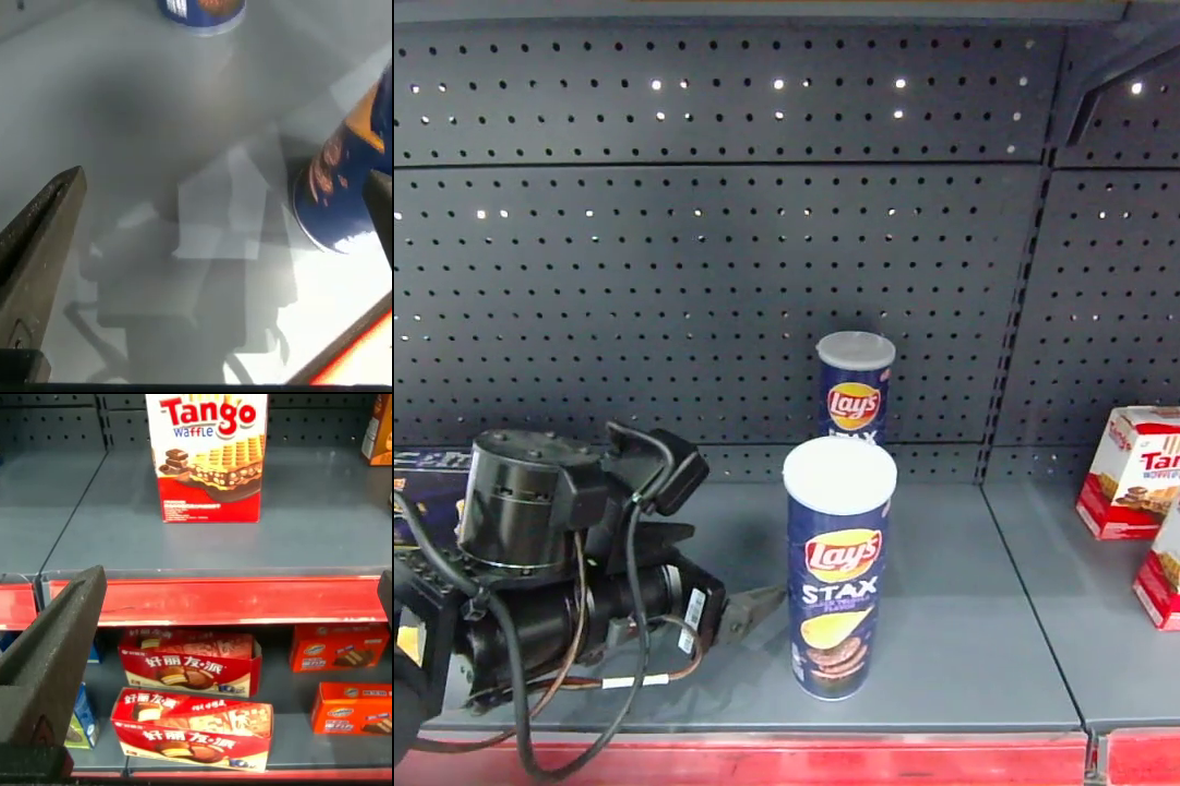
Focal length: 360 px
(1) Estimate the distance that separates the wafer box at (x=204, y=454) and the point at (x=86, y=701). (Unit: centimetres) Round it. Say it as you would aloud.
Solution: forty-four centimetres
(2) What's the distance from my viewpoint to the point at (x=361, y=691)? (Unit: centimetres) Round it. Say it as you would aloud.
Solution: fifty-seven centimetres
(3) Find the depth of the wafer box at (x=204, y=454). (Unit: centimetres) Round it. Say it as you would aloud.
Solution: thirty-five centimetres
